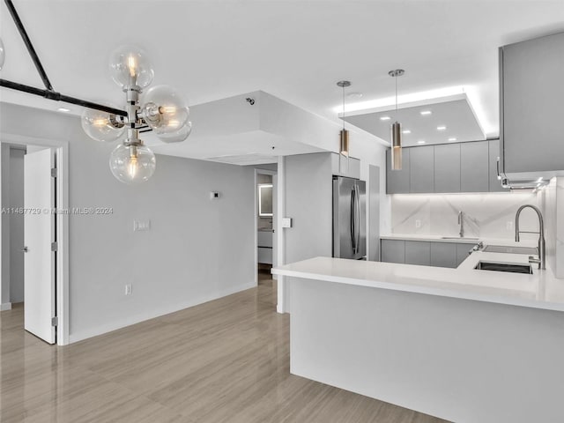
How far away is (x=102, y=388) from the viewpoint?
294cm

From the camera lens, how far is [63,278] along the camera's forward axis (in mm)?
3867

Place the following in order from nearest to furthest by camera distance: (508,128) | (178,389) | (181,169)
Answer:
1. (508,128)
2. (178,389)
3. (181,169)

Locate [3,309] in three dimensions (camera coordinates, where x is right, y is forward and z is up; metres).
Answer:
(-4.02, 5.29, -1.42)

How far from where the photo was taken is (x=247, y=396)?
2791mm

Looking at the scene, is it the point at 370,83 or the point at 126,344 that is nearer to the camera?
the point at 370,83

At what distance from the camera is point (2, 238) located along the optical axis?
17.7 ft

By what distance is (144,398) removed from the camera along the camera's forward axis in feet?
9.07

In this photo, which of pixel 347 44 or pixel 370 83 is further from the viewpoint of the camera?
pixel 370 83

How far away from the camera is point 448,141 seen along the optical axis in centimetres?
503

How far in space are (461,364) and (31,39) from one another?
3.53m

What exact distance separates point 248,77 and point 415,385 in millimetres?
2678

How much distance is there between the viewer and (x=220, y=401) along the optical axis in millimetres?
2725

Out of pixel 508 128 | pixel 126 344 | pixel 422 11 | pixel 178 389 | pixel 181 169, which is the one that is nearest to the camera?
pixel 422 11

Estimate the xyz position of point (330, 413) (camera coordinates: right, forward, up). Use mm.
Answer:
(339, 2543, -1403)

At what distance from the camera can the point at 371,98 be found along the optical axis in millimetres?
3613

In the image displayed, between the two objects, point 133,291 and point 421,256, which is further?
point 421,256

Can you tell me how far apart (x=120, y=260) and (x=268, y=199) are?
428cm

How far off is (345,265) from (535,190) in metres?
3.33

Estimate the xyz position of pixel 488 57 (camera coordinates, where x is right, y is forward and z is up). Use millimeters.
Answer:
(1496, 2654, 1113)

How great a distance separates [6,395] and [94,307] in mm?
1353

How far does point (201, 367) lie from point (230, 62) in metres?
2.61

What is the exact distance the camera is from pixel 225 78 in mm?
3066
